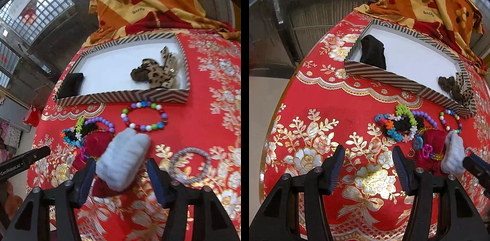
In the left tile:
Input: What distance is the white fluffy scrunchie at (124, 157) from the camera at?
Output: 13.0 centimetres
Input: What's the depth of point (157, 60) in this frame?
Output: 23.9 centimetres
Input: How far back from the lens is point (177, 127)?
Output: 16.1 centimetres
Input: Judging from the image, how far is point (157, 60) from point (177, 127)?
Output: 17.5 centimetres
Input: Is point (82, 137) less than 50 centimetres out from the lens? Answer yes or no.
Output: yes
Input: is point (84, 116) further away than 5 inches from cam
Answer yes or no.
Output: yes
